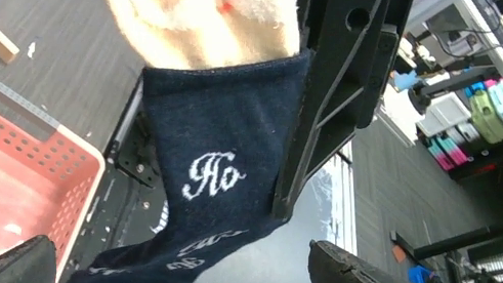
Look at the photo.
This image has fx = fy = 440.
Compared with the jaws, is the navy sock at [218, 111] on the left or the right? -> Right
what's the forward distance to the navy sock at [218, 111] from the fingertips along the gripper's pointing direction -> Approx. 26mm
